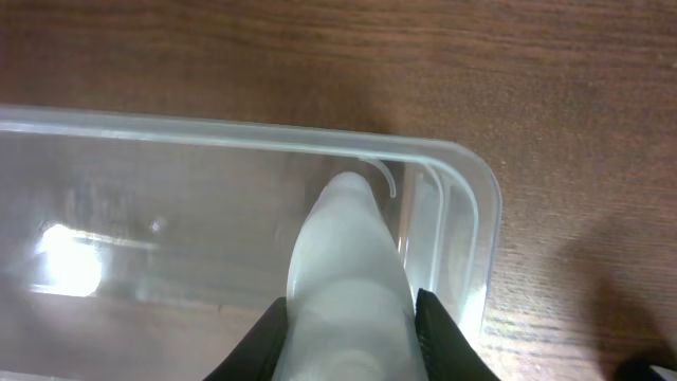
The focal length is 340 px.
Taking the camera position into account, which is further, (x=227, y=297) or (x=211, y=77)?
(x=227, y=297)

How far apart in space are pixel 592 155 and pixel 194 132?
226 mm

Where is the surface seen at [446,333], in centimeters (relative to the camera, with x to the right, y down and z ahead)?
(2.3, 3.0, 7.0)

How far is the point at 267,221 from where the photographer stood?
209mm

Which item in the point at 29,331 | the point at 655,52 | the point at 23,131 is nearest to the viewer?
the point at 655,52

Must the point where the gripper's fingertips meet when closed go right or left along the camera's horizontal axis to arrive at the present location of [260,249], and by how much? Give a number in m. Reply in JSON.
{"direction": "left", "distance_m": 0.046}

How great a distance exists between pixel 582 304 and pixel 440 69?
167mm

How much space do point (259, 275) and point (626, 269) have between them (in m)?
0.22

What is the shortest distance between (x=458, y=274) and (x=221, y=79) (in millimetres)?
178

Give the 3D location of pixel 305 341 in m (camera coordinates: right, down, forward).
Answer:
(-0.007, 0.034, 0.075)

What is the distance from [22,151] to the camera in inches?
8.23

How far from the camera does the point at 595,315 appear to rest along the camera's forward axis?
0.687 ft

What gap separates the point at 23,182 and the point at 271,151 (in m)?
0.16

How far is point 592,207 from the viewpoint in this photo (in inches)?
7.69

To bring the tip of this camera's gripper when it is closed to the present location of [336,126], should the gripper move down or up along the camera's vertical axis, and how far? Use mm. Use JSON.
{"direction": "up", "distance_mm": 70}

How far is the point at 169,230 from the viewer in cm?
21.4

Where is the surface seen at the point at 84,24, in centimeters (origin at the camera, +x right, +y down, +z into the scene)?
(-14.1, -9.2, 19.1)

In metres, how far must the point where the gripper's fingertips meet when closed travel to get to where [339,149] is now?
0.11

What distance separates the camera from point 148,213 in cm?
21.2

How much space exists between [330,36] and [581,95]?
13.9 cm

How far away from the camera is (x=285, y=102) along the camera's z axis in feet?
0.63

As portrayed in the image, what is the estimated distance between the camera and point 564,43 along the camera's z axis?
0.584ft

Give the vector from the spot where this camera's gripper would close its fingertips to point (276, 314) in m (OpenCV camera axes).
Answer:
(-0.014, -0.006, -0.015)

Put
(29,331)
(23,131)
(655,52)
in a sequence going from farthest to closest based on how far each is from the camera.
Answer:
(29,331) → (23,131) → (655,52)

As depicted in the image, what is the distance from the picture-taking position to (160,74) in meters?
0.19
